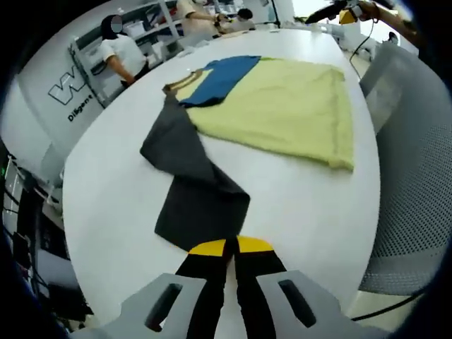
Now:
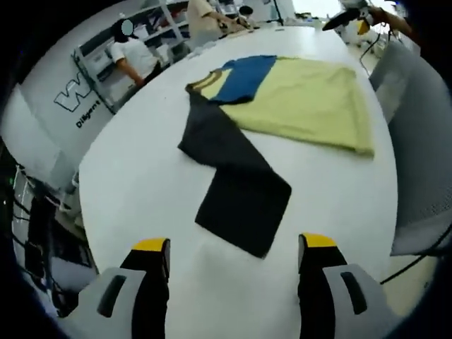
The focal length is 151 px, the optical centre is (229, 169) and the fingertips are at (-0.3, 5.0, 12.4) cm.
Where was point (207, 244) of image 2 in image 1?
[165, 255]
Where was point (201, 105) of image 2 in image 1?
[173, 107]
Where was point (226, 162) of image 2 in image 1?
[181, 169]
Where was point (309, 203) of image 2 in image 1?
[270, 220]
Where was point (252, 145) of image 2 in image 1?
[205, 153]
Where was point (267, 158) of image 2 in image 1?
[222, 167]
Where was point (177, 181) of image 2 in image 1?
[139, 188]
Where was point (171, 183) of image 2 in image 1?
[135, 190]
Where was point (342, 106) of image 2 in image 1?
[323, 112]
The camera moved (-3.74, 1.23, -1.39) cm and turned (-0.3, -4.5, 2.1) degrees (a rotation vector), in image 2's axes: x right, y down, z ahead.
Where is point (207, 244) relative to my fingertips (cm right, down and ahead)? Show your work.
Same point in image 1: (165, 255)
Lens distortion: too large to triangulate
Estimated depth ≈ 14.6 cm
Right of the camera ≈ -2.4 cm
Down from the camera ≈ 8.0 cm
From the fingertips = (right, down, depth) - fingertips = (-2.4, 8.0, 14.6) - (-0.3, 5.0, 12.4) = (-2.1, 3.0, 2.2) cm
Between the fingers? no
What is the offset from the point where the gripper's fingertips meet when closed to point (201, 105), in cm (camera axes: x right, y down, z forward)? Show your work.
Same point in image 1: (173, 107)
Lens distortion: too large to triangulate
Estimated depth ≈ 27.7 cm
Right of the camera ≈ -5.6 cm
Down from the camera ≈ -12.7 cm
From the fingertips = (right, down, depth) - fingertips = (-5.6, -12.7, 27.7) - (-0.3, 5.0, 12.4) = (-5.3, -17.7, 15.3) cm
Between the fingers? no
